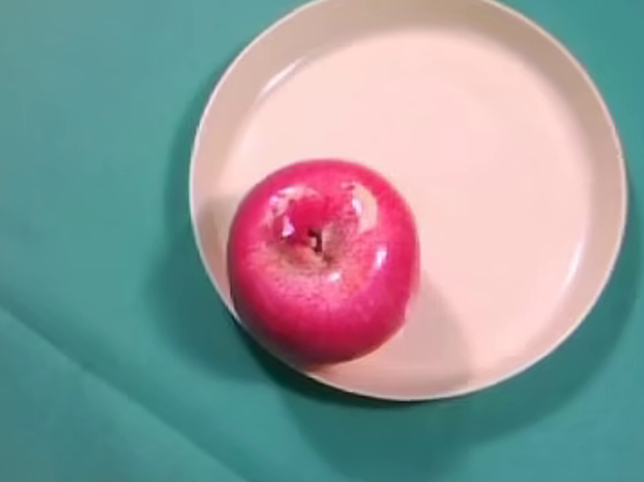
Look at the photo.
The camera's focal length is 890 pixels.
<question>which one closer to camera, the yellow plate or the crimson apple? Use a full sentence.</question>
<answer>Weighing the yellow plate against the crimson apple for camera distance, the nearer is the crimson apple.</answer>
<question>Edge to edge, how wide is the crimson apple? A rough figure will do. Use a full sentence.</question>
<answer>To fit around the crimson apple, the fingers should spread 7 centimetres.</answer>
